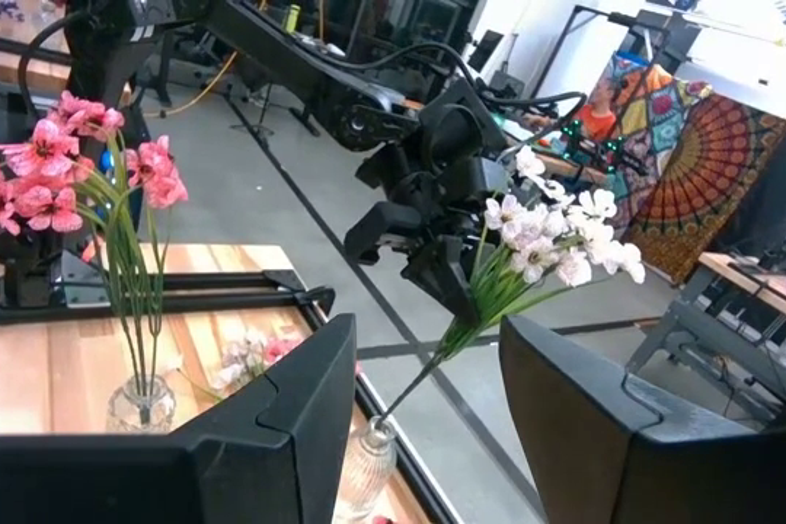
Splitting the image down the middle, would the left piece hold less or more of the vase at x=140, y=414 than the right piece? Return JSON.
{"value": "more"}
Scanning the photo bottom row first and moving up, which gets encountered later, the vase or the bloom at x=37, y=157? Return JSON.
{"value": "the bloom"}
Suppose the picture is drawn on a screen starting at its bottom row. Which shows up first, the bloom or the vase? Return JSON.
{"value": "the vase"}
